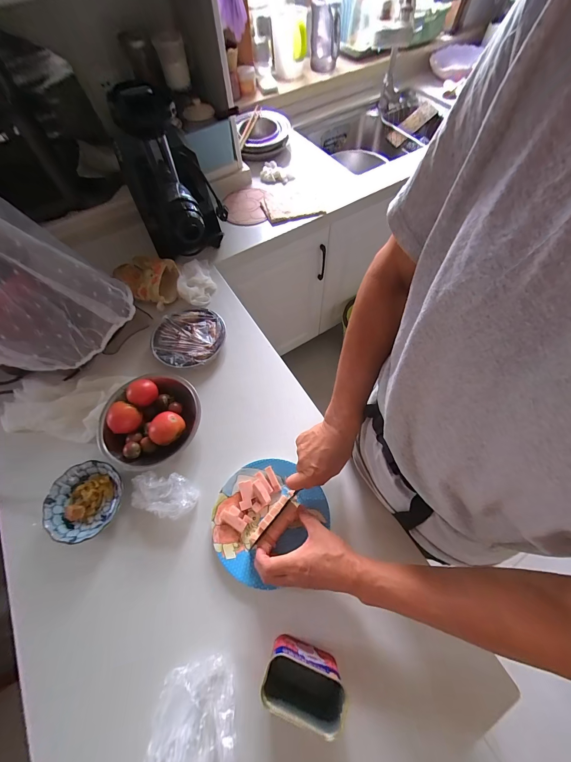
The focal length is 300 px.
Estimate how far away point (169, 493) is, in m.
0.490
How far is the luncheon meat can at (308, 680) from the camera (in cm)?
37.0
